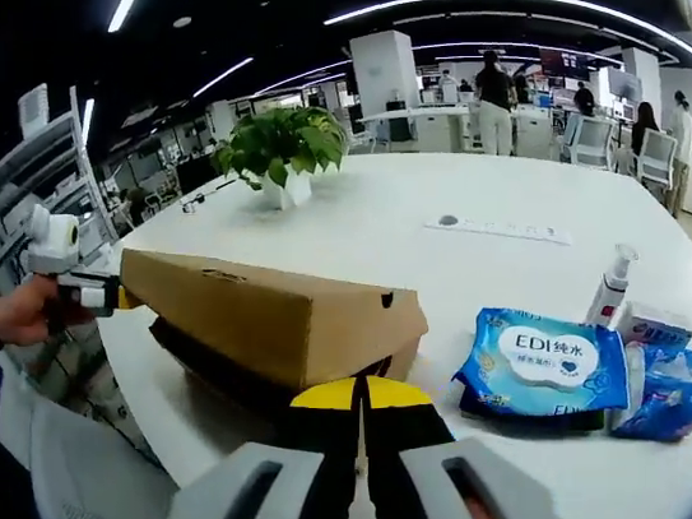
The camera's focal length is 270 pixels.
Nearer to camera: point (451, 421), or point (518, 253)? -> point (451, 421)
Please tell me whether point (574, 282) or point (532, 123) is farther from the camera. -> point (532, 123)
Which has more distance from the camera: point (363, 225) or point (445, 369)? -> point (363, 225)
